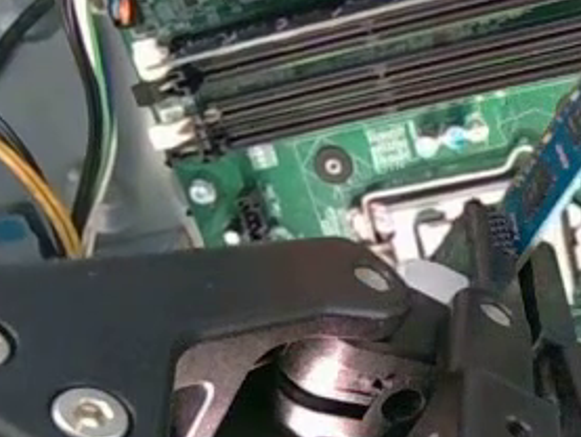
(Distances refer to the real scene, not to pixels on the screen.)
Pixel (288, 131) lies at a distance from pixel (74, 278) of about 7 inches.
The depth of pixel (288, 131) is 10 inches.
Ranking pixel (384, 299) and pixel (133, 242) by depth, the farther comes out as pixel (133, 242).
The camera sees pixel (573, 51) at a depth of 9 inches.
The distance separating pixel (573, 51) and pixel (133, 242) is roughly 6 inches.
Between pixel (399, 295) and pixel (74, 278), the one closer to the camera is pixel (74, 278).
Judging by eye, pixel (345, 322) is 4 inches from the camera.
